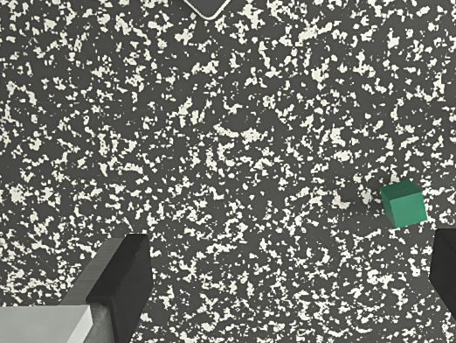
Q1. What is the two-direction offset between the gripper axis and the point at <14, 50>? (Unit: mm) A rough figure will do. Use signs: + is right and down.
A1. [-264, -54]

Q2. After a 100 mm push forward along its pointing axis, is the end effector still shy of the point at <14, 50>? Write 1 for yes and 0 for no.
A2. 1

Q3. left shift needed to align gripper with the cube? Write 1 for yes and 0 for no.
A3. 0

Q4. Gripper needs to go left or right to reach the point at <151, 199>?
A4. left

